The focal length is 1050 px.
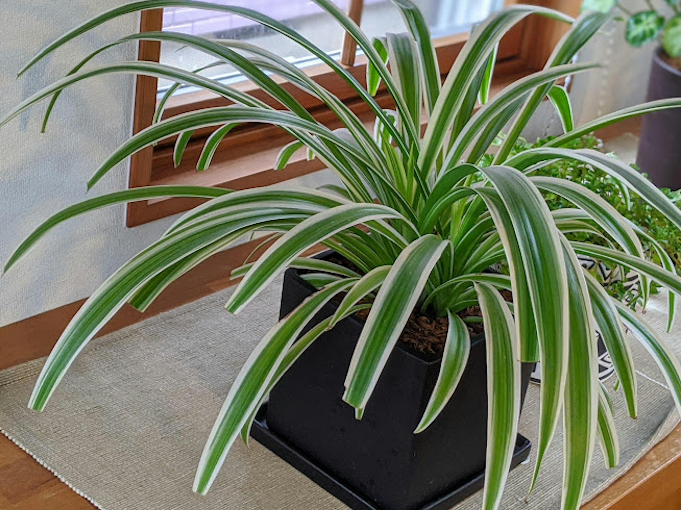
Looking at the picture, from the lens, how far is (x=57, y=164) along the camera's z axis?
110 cm

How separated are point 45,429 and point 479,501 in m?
0.42

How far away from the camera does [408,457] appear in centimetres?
88

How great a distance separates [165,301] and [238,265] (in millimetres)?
127

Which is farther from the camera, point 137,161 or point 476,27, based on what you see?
point 137,161

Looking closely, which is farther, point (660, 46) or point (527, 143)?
point (660, 46)

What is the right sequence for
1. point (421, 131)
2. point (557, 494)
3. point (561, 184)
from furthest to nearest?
point (421, 131)
point (557, 494)
point (561, 184)

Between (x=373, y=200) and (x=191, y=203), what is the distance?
40cm

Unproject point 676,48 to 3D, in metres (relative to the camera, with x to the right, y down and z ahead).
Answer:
(0.47, -0.29, 1.44)

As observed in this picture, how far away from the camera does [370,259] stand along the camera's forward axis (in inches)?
36.0

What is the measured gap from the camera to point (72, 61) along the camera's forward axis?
106cm

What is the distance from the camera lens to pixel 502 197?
72cm

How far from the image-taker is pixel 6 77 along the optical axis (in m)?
1.01

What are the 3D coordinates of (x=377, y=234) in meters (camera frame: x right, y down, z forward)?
(0.03, -0.02, 0.91)

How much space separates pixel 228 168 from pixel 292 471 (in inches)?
17.5

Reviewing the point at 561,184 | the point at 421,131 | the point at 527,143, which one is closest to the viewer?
the point at 561,184

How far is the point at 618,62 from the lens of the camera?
1843 mm

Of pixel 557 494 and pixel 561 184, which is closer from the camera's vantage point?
pixel 561 184

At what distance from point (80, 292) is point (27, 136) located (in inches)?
8.4

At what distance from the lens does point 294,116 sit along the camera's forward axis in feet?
2.82

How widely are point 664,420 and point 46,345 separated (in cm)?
67

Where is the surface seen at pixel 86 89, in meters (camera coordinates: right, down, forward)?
(-0.26, -0.17, 1.09)

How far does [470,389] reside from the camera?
0.88 meters
